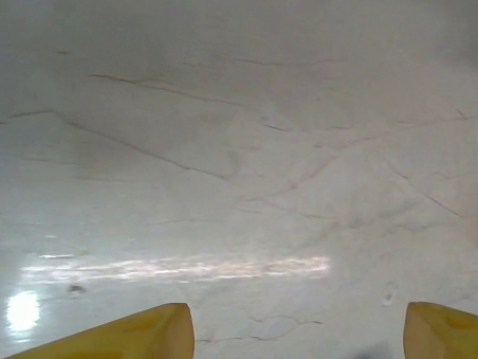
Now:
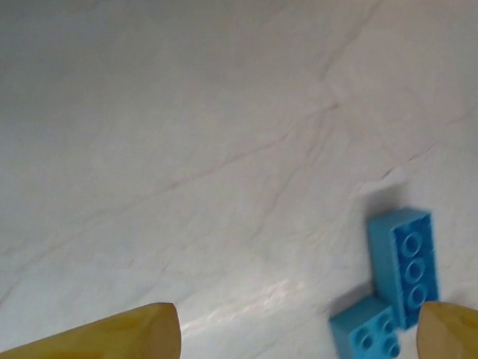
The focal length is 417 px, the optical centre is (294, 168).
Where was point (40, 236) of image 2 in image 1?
[364, 123]
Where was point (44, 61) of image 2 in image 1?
out of view
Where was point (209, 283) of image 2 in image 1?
[451, 220]
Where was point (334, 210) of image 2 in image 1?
out of view
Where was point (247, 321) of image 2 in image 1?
[461, 267]
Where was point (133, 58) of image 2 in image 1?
out of view
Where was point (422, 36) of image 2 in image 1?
out of view
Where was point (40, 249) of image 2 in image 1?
[360, 134]
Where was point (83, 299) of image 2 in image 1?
[368, 194]
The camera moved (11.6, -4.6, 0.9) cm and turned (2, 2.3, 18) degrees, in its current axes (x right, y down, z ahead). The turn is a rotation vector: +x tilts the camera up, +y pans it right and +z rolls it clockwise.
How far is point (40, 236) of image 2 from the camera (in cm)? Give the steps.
Match in image 1: (364, 123)
Lens distortion: small
With the camera's turn undone = (364, 123) rotated by (-2, -2.3, -18) degrees = (332, 121)
Disparity in x = 332 − 40 = 292 px
Pixels from centre = 332 − 294 = 38 px
Depth = (focal length × move right − pixels from centre × move ahead) / disparity = (417 × 11.6 − 38 × 0.9) / 292 = (4837.2 − 34.2) / 292 = 4803 / 292 = 16.4 cm
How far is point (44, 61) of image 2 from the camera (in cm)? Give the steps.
Match in image 1: out of view, so can't triangulate
Estimated depth ≈ 15.8 cm
